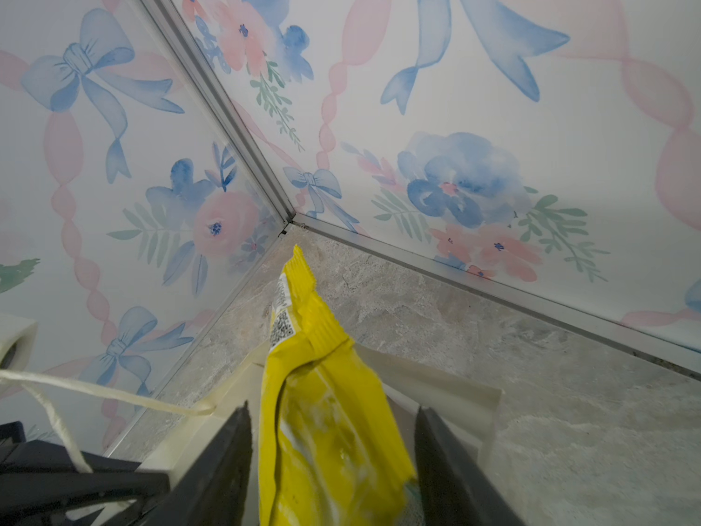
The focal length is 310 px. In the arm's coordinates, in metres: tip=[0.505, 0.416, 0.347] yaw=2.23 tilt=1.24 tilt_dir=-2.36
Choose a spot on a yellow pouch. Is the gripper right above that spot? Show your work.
Yellow pouch: at (334, 461)
Going straight down, the gripper lands at: (334, 430)
Error right in the picture ≈ -0.001 m
Error up in the picture ≈ -0.007 m
Picture right, in the arm's axes = (cos(yaw), sin(yaw)) = (cos(2.23), sin(2.23)) = (-0.612, 0.790)
Picture up, in the arm's axes = (-sin(yaw), cos(yaw)) = (-0.790, -0.612)
Move = error right × picture right + error up × picture up = -0.001 × (-0.612, 0.790) + (-0.007) × (-0.790, -0.612) = (0.006, 0.003) m
New position = tip + move = (0.505, 0.416) + (0.006, 0.003) = (0.511, 0.419) m
Length of the move = √(0.006² + 0.003²) = 0.007 m
Lined up (within 0.02 m)? 0.007 < 0.02, so yes
